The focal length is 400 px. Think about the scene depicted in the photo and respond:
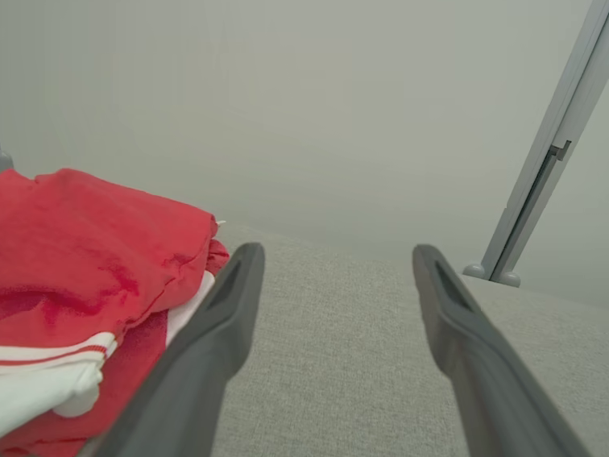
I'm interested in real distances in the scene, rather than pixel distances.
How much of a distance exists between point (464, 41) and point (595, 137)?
0.884 ft

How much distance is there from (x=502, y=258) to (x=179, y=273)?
2.125 ft

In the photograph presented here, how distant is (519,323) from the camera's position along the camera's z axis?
362mm

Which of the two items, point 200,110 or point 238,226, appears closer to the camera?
point 238,226

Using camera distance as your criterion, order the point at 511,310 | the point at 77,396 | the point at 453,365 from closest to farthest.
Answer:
the point at 453,365
the point at 77,396
the point at 511,310

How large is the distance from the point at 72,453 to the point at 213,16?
2.057 feet

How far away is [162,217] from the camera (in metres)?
0.30

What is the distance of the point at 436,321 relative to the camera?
3.22 inches

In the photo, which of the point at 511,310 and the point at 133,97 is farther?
the point at 133,97

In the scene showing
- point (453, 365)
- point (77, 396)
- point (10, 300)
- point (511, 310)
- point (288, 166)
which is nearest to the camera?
point (453, 365)

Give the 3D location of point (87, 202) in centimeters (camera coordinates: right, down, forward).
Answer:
(-12.6, -1.5, 24.3)

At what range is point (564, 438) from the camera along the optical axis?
54 mm

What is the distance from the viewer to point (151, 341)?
9.82 inches

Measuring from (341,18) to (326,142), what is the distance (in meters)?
0.20

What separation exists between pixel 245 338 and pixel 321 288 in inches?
11.41

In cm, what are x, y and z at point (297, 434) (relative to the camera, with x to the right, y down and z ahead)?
(-0.4, 12.3, 23.4)

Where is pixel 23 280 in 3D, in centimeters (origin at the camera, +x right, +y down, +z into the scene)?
(-13.7, 2.6, 20.6)

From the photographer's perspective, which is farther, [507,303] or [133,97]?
[133,97]

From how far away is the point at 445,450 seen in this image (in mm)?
233

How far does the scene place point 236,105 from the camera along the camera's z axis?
2.280ft

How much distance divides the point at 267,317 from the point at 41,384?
0.16m

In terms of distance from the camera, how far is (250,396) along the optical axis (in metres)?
0.25

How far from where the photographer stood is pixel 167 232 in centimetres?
28.5
